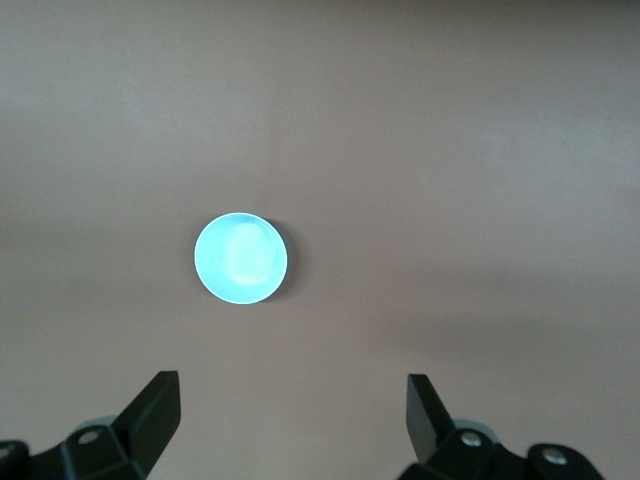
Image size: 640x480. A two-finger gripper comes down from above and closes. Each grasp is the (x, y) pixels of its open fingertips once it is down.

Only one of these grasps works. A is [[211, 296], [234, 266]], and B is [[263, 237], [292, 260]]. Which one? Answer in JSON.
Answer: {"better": "A", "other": "slips"}

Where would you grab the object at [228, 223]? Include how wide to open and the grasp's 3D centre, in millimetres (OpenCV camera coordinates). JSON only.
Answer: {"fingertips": [[249, 261], [278, 295]], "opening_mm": 61, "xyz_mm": [-79, 50, 525]}

